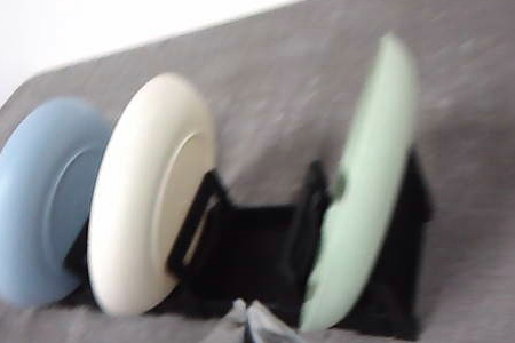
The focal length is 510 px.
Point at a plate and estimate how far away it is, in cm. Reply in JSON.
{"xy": [45, 174], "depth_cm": 41.2}
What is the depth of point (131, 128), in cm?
33.0
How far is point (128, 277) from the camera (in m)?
0.35
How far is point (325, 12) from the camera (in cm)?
69.0
